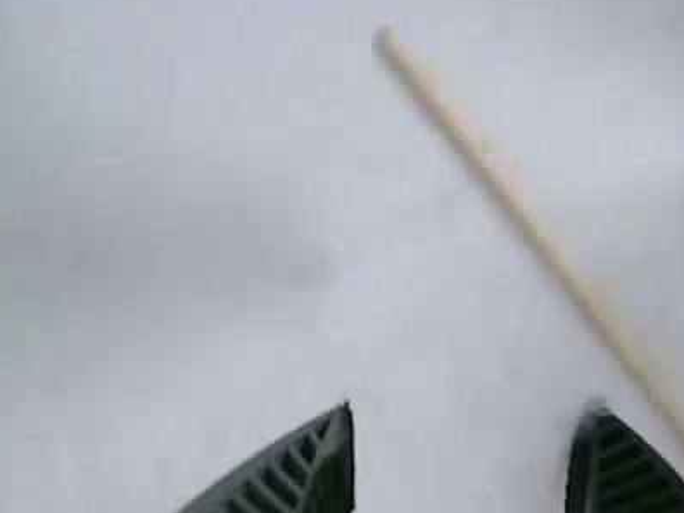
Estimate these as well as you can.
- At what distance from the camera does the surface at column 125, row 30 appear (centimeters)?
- Estimated at 23.2 cm.
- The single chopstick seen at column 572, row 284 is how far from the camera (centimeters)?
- It's about 21.3 cm away.
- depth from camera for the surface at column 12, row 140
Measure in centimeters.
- The surface at column 12, row 140 sits about 23.2 cm away.
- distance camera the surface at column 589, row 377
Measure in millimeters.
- The camera is 211 mm from the surface at column 589, row 377.
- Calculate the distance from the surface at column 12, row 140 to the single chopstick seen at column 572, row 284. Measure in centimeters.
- Estimated: 16.4 cm.
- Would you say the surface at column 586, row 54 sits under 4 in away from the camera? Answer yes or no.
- no
